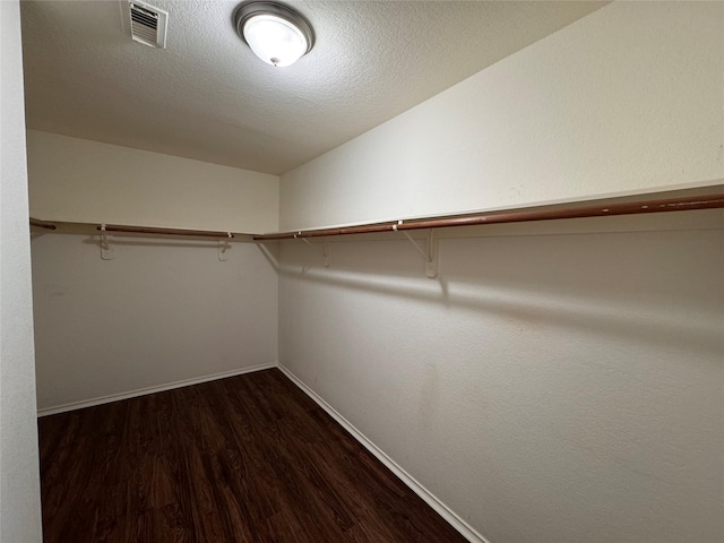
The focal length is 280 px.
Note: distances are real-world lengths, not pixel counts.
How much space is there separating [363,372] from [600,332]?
1429 mm

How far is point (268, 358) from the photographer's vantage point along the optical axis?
10.8 feet

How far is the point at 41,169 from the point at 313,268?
2.18 metres

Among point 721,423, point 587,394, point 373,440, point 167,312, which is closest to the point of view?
point 721,423

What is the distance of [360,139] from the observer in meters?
2.07

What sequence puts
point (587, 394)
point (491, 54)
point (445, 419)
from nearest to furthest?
point (587, 394) < point (491, 54) < point (445, 419)

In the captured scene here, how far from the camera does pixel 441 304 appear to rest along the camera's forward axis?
1.50 metres

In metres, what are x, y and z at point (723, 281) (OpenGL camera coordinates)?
(1.01, -0.03, -0.78)

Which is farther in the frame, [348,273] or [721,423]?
[348,273]

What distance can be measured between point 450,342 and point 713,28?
1.35 m

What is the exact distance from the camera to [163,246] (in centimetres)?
265

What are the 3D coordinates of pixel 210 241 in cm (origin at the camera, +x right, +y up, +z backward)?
(-154, 31, -286)

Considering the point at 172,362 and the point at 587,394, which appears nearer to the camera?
the point at 587,394

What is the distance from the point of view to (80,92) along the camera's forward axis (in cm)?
158

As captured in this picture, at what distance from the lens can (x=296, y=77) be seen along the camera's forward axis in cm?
141

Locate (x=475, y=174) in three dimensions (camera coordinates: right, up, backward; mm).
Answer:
(547, 465, -1348)

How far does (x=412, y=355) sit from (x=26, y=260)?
1672 millimetres

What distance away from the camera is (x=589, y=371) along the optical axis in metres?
1.02

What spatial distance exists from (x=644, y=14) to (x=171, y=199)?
3.20 m

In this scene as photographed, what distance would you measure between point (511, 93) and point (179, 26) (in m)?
1.38

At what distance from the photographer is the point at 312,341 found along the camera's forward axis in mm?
2666

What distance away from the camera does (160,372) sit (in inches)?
106

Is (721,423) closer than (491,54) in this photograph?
Yes
